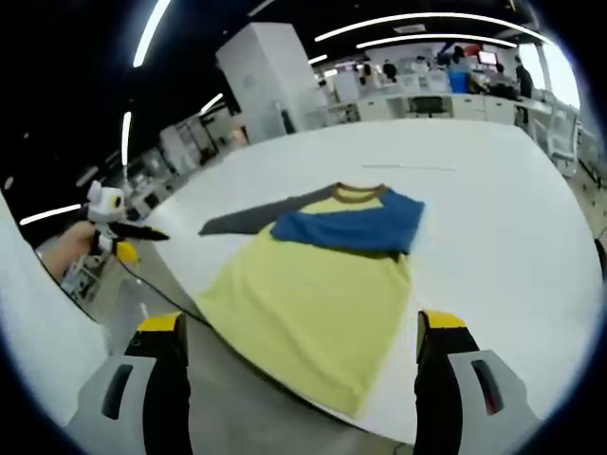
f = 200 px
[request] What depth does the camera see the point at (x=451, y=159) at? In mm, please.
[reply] It's 440 millimetres away.
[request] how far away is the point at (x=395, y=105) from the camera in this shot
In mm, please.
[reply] 2116 millimetres, roughly.
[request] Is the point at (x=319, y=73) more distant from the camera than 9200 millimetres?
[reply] no
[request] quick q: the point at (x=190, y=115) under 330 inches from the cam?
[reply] yes
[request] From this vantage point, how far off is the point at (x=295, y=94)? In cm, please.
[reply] 256.9 centimetres or so.
